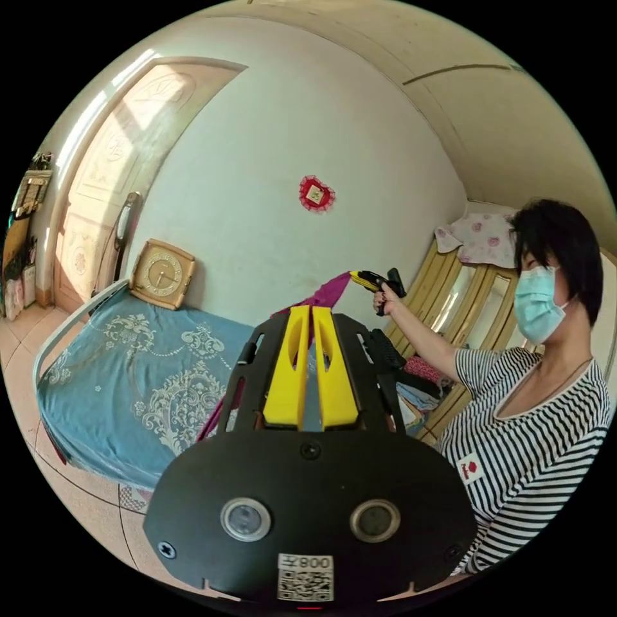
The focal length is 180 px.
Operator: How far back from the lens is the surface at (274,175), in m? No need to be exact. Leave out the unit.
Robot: 0.89
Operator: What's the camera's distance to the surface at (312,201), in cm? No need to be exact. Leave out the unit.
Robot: 106
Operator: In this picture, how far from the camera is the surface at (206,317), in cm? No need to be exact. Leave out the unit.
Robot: 103
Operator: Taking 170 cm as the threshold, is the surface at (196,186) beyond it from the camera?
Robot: no
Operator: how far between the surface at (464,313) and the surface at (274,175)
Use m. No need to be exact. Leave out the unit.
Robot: 1.86
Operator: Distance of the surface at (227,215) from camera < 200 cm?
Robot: yes
